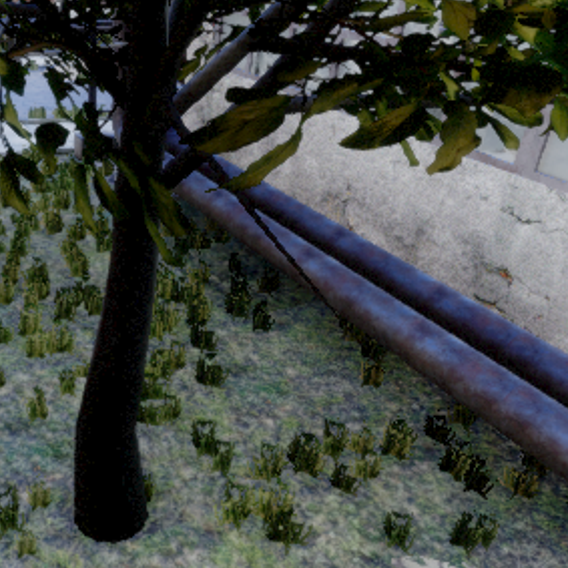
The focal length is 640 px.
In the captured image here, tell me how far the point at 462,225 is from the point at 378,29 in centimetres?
780

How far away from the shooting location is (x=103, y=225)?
1181 centimetres

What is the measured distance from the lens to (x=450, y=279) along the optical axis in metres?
10.1

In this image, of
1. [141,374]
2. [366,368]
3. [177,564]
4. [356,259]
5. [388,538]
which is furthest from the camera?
[356,259]

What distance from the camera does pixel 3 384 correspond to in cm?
757

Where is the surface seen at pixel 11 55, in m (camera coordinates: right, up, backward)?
(-1.03, 0.86, -2.26)

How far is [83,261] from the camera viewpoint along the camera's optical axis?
10.6 meters

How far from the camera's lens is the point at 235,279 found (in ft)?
36.6

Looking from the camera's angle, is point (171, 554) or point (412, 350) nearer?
point (171, 554)

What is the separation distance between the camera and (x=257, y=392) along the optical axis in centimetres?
842

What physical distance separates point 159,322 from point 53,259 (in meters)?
3.01

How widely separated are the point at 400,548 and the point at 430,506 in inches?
29.6

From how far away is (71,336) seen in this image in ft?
27.7

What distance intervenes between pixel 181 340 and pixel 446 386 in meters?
3.65

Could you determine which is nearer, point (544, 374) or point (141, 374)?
point (141, 374)

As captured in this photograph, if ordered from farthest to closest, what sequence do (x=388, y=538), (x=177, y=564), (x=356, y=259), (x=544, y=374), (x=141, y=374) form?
(x=356, y=259)
(x=544, y=374)
(x=388, y=538)
(x=177, y=564)
(x=141, y=374)

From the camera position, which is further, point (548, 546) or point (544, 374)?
point (544, 374)

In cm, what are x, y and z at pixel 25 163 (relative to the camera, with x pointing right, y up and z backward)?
(-91, 42, -212)

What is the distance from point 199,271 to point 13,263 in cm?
307

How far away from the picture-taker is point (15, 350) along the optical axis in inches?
327

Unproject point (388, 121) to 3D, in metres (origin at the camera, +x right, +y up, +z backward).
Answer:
(0.29, 0.48, -1.95)

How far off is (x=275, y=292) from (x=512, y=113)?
841 cm

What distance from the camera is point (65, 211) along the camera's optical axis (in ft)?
41.9
